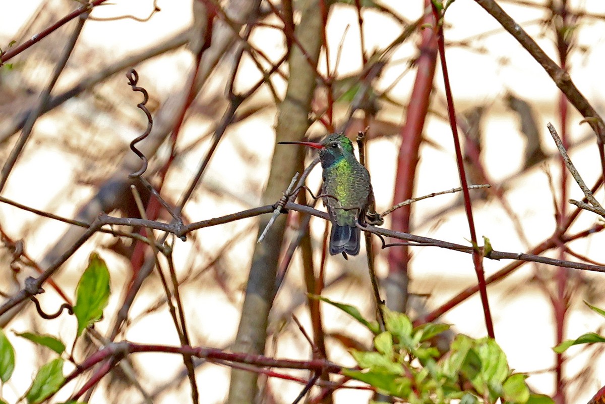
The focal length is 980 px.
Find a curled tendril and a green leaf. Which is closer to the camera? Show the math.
Curled tendril: pixel (150, 121), depth ≈ 56.7 cm
Green leaf: pixel (92, 293), depth ≈ 47.8 cm
Compare the depths: 47.8 < 56.7
Closer to the camera: green leaf
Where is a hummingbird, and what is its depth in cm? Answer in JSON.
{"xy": [342, 191], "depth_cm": 64.1}
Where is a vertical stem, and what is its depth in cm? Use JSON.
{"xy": [463, 178], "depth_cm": 51.0}
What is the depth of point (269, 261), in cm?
70.4
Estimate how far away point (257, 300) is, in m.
0.690
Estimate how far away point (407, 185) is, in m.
0.778
